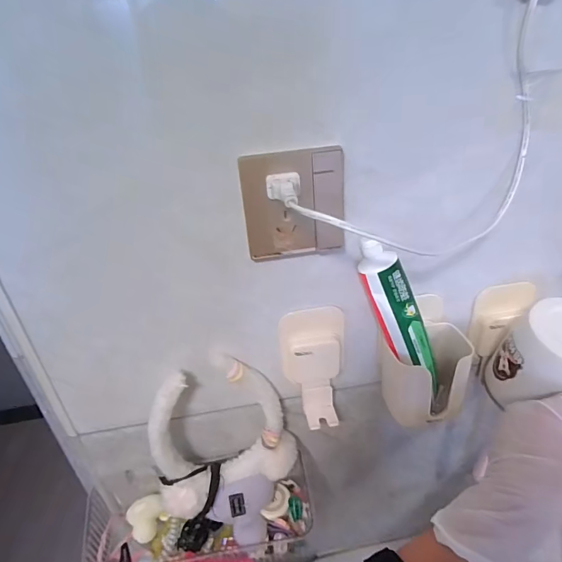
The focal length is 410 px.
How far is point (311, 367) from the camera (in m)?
0.392
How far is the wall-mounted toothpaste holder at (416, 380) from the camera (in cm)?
41.8
